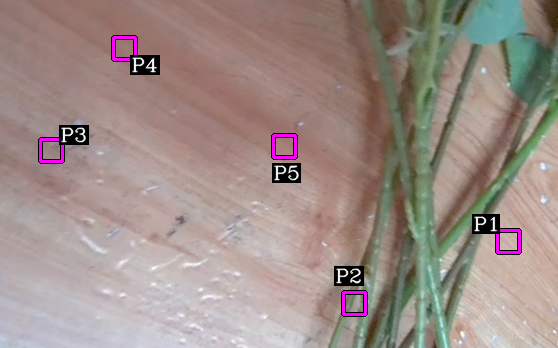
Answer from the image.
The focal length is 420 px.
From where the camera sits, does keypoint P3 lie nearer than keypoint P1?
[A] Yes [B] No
A
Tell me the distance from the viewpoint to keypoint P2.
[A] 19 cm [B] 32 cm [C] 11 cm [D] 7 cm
A
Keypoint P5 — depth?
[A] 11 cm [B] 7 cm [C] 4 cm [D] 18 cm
D
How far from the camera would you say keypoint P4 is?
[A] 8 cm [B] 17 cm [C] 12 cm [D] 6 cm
B
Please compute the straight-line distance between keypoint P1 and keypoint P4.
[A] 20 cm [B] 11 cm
A
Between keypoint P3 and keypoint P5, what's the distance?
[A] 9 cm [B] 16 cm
A
